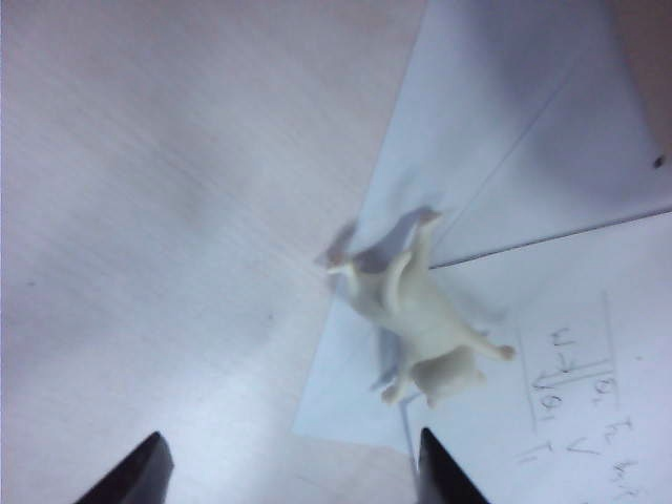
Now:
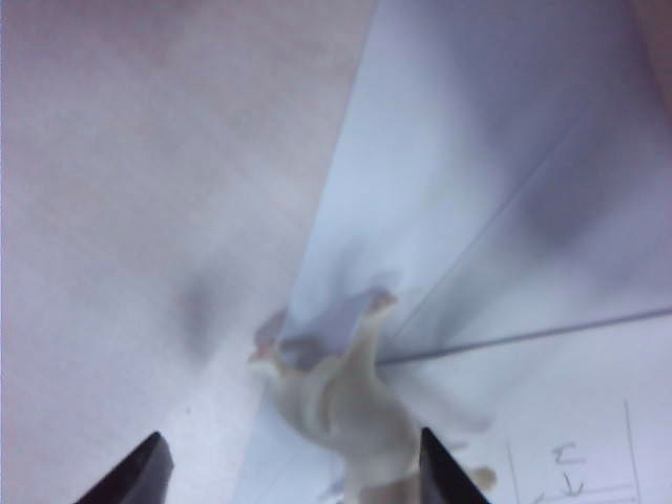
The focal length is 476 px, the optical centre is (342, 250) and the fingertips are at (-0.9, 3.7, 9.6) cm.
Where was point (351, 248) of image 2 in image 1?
[407, 174]
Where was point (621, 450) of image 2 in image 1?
[601, 334]
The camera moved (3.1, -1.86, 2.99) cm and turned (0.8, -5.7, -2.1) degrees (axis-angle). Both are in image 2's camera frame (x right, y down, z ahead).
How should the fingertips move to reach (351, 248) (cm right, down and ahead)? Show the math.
In image 1: (407, 174)
Lens distortion: small
Without the rotation = (407, 174) rotated by (-0.8, 5.7, 2.1) degrees = (459, 183)
Disparity in x = 459 - 351 = 108 px
Pixels from centre = 459 - 342 = 117 px
Depth = (focal length * move right - pixels from centre * move ahead) / disparity = (476 * 3.1 - 117 * 2.99) / 108 = (1475.6 - 349.83) / 108 = 1125.77 / 108 = 10.4 cm
Right of the camera = (x - centre x) * depth / focal length = (351 - 342) * 10.4 / 476 = 0.2 cm
Down from the camera = (y - centre y) * depth / focal length = (248 - 250) * 10.4 / 476 = 0.0 cm
From the fingertips = (right, down, depth) - fingertips = (0.2, 0.0, 10.4) - (-0.9, 3.7, 9.6) = (1.1, -3.7, 0.8) cm
Is that point where the fingertips would close? no
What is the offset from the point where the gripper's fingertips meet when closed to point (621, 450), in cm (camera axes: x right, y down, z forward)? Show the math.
In image 1: (601, 334)
Lens distortion: small
Without the rotation = (601, 334) rotated by (-0.8, 5.7, 2.1) degrees = (663, 357)
Disparity in y = 357 - 450 = -93 px
Pixels from centre = 357 - 250 = 107 px
Depth = (focal length * move down - pixels from centre * move ahead) / disparity = (476 * (-1.86) - 107 * 2.99) / (-93) = (-885.36 - 319.93) / (-93) = -1205.29 / (-93) = 13.0 cm
Right of the camera = (x - centre x) * depth / focal length = (621 - 342) * 13.0 / 476 = 7.6 cm
Down from the camera = (y - centre y) * depth / focal length = (450 - 250) * 13.0 / 476 = 5.5 cm
From the fingertips = (right, down, depth) - fingertips = (7.6, 5.5, 13.0) - (-0.9, 3.7, 9.6) = (8.5, 1.8, 3.4) cm
Is that point where the fingertips would close? no
